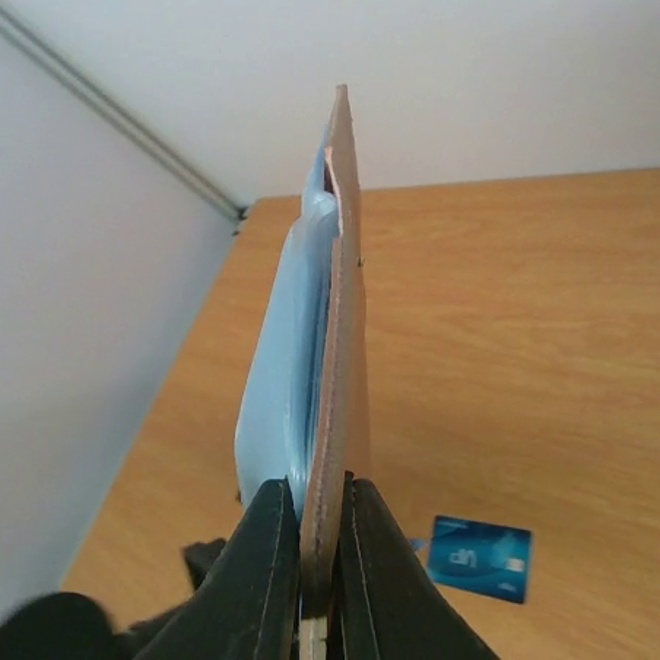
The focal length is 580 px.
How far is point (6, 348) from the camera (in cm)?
76.7
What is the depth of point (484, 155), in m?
0.613
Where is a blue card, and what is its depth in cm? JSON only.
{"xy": [484, 558], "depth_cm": 45.3}
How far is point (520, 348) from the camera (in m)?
0.522
